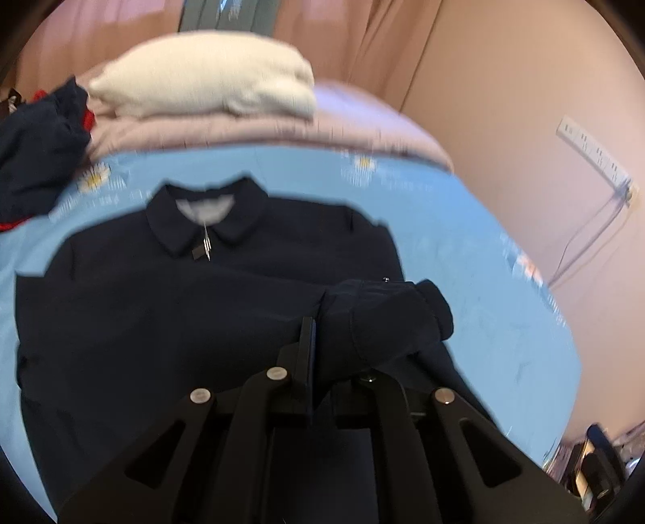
**Question:** Of the two, the blue floral bedspread near (x=484, y=258) and the navy jacket near (x=161, y=306), which is closest to the camera? Reply in plain English.
**Answer:** Comparing how far the blue floral bedspread near (x=484, y=258) and the navy jacket near (x=161, y=306) are from the camera, the nearer is the navy jacket.

**Question:** Tell me the distance from the camera to the white pillow near (x=210, y=81). I need it in cm. Reply in plain English.
**Answer:** The image puts the white pillow near (x=210, y=81) at a depth of 33.5 cm.

**Question:** Can you tell how far the surface at (x=491, y=178) is from the camera, in cm? Reply in plain English.
**Answer:** The z-distance from the camera to the surface at (x=491, y=178) is 86.2 cm.

**Question:** Depth of the surface at (x=302, y=127) minus depth of the surface at (x=152, y=121), in cm? Reply in plain English.
**Answer:** The surface at (x=302, y=127) is farther from the camera than the surface at (x=152, y=121) by 14.3 cm.

